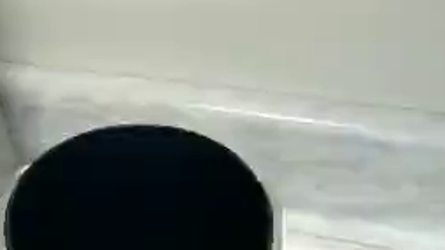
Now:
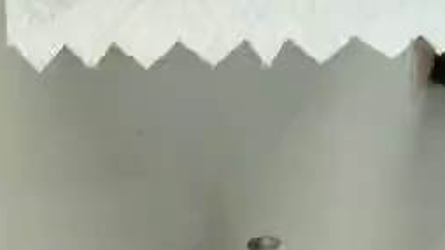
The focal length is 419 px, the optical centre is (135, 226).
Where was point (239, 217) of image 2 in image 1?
out of view
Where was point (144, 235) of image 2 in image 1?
out of view
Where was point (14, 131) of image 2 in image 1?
out of view
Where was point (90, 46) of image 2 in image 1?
out of view
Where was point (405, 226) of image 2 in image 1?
out of view
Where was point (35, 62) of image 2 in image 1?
out of view
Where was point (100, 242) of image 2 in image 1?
out of view
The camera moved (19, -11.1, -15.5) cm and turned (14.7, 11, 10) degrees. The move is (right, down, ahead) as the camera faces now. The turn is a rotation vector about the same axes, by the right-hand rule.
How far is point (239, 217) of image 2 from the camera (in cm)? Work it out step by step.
In image 1: out of view, so can't triangulate
Depth ≈ 44.2 cm
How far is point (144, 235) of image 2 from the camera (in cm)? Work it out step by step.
In image 1: out of view, so can't triangulate
Depth ≈ 45.7 cm
